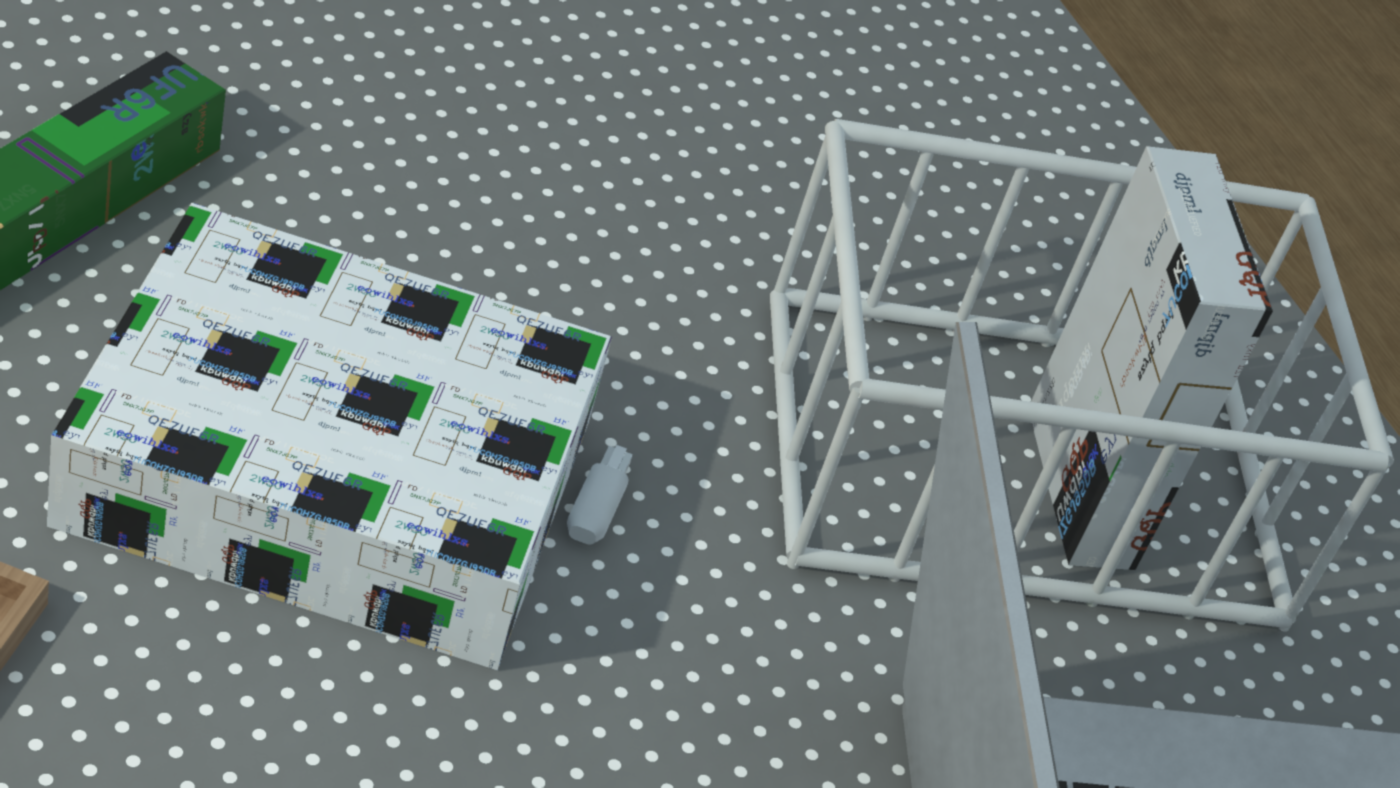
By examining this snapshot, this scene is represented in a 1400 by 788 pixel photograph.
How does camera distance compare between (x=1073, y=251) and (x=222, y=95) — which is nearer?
(x=222, y=95)

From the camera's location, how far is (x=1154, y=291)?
107.6 cm

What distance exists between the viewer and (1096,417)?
1.044m

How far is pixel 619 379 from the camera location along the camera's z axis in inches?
46.05

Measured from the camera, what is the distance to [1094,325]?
1.141m

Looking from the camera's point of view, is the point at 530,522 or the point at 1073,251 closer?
the point at 530,522

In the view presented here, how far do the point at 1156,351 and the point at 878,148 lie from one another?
1.024 feet

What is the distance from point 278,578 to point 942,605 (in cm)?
28.0

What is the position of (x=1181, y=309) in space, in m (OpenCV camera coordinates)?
(0.206, -0.036, 1.046)

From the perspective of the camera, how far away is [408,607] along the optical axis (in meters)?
1.016

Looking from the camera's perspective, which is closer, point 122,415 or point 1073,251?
point 122,415

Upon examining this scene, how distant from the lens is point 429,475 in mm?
1021

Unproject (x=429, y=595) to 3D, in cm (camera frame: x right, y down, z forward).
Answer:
(-11.2, 8.3, 100.8)

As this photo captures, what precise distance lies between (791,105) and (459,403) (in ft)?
1.219

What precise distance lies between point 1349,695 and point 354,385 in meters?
0.478

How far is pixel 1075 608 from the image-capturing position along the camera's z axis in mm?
1130

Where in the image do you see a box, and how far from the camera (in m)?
(329,434), 1.024 m

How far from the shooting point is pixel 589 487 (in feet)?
3.604
